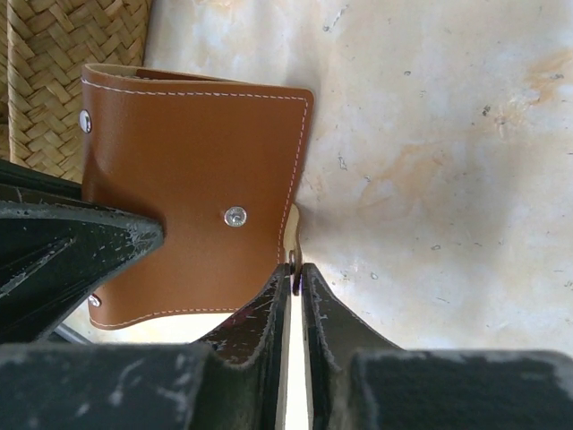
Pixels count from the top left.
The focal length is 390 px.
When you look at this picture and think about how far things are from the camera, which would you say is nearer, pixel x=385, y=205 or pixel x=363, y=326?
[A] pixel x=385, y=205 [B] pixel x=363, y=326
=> [B]
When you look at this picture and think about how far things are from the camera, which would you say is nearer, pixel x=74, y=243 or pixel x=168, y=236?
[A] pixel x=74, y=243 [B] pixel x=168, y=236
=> [A]
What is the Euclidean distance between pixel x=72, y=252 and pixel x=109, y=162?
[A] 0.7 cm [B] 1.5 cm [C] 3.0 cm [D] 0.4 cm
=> [C]
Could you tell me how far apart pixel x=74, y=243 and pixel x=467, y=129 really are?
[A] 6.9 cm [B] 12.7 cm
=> [B]
